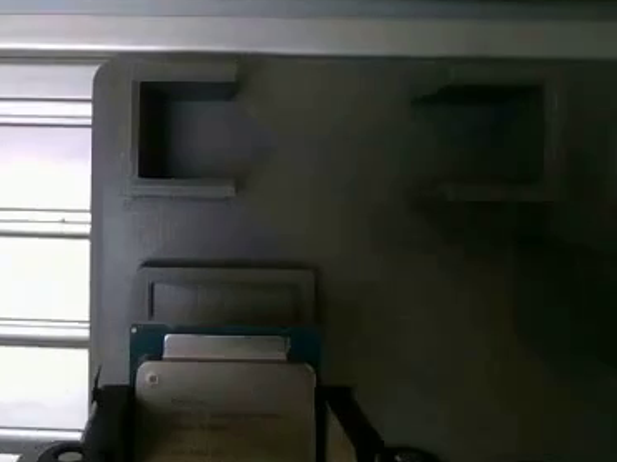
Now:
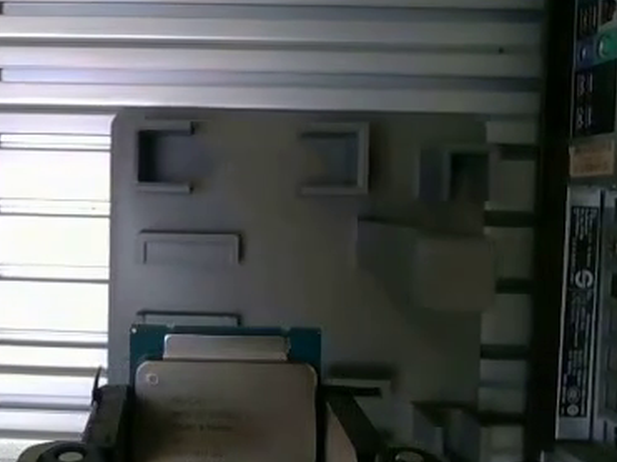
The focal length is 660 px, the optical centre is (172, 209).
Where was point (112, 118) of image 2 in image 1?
[95, 71]
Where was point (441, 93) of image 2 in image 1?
out of view
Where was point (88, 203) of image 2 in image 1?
[55, 214]
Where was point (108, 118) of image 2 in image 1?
[89, 72]
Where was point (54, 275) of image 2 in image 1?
out of view
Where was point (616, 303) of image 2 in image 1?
out of view
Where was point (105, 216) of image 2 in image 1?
[82, 236]
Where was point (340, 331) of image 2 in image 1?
[477, 430]
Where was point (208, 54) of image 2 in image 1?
out of view
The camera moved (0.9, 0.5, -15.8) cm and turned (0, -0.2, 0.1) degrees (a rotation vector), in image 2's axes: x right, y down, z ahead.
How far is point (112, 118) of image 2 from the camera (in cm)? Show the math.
In image 1: (95, 71)
Lens distortion: small
Without the rotation = (95, 71) rotated by (0, 0.2, -0.1) degrees = (97, 71)
Disparity in y = 71 - 118 = -47 px
Pixels from centre = 71 - 209 = -138 px
Depth = (focal length * move down - pixels from centre * move ahead) / disparity = (660 * 0.5 - (-138) * (-15.8)) / (-47) = (330 - 2180.4) / (-47) = -1850.4 / (-47) = 39.4 cm
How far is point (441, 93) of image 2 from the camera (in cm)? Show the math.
In image 1: out of view, so can't triangulate
Estimated depth ≈ 38.3 cm
